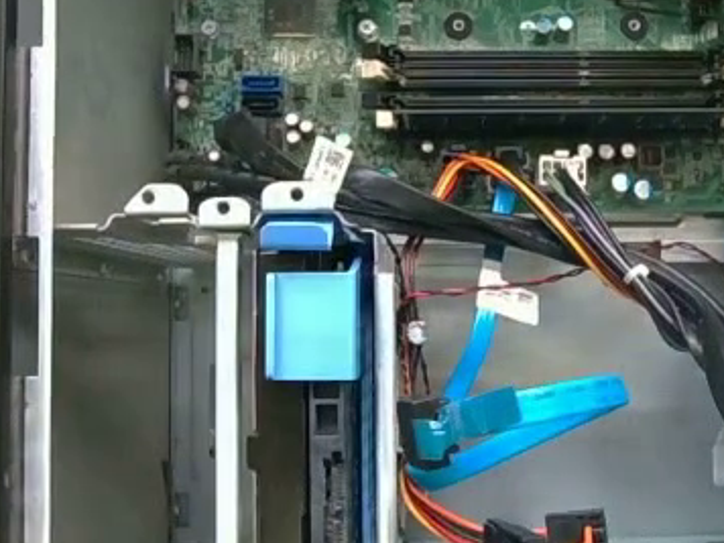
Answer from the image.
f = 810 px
(1) Now determine: the surface at (196, 478) or the surface at (64, 251), which is farther from the camera?
Solution: surface at (196, 478)
(2) Camera distance of the surface at (346, 177) (inches)? Number only.
Solution: 10.7
(3) Depth to the surface at (489, 243), please. Give it in inches. Number only.
Solution: 11.2
(4) The surface at (64, 251) is how far from the surface at (476, 47) (inches)? Number only.
Solution: 7.2
(5) quick q: the surface at (568, 55) under 6.1 inches from the cam?
Solution: Nope
(6) Work out how far the surface at (346, 177) is from the surface at (196, 478). Give it in inches. Number only.
Solution: 6.2
